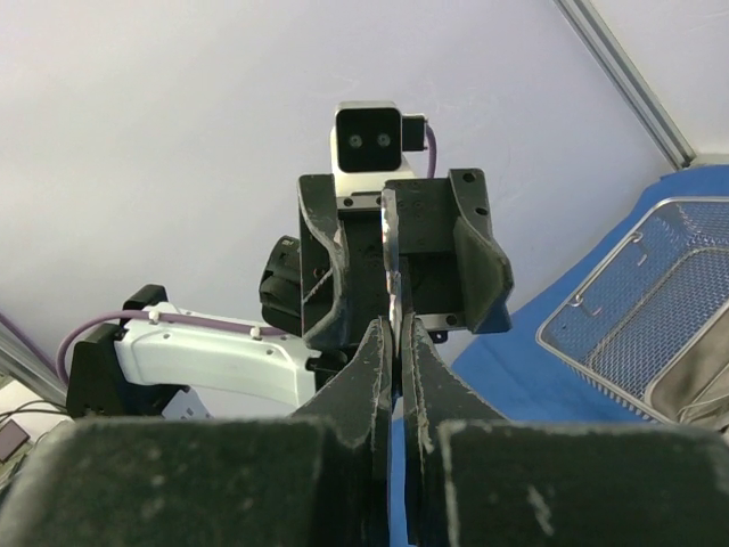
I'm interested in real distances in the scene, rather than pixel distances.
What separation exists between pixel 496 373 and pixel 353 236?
498 millimetres

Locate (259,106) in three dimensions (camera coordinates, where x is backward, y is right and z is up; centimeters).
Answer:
(-76.2, -15.8, 25.3)

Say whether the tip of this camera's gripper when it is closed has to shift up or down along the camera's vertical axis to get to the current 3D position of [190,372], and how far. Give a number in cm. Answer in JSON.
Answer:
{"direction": "down", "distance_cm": 6.7}

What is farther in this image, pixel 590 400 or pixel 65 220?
pixel 65 220

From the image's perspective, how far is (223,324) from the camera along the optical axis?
1.452ft

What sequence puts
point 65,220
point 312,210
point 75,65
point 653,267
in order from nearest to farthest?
1. point 312,210
2. point 653,267
3. point 75,65
4. point 65,220

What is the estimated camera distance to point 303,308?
0.269m

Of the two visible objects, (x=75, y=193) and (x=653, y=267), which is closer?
(x=653, y=267)

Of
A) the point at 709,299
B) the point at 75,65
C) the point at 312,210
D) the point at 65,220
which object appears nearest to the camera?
the point at 312,210

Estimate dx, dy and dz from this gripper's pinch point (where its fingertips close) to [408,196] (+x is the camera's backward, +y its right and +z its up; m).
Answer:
(-0.151, 0.016, 0.064)

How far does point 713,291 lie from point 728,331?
0.103 meters

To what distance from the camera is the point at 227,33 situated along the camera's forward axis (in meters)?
0.734

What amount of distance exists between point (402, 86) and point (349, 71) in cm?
8.5

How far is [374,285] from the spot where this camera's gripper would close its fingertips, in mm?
135

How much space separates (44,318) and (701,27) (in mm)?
1047

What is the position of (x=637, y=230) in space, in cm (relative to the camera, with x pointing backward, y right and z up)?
(-58.8, 34.1, 5.3)

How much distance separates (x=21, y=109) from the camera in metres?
0.752

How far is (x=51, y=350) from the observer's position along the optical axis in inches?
33.63

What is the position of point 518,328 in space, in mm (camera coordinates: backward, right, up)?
(-767, 247, -88)

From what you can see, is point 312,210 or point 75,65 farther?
point 75,65

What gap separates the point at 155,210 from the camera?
790 mm

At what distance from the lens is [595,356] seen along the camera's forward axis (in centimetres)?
58.5

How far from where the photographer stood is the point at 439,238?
287 mm

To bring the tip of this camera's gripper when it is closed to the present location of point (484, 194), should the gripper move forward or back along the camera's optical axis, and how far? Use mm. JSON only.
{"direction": "forward", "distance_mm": 136}

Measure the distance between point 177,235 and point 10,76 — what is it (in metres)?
0.308

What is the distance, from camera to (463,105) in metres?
0.773

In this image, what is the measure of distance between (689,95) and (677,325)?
38.6 centimetres
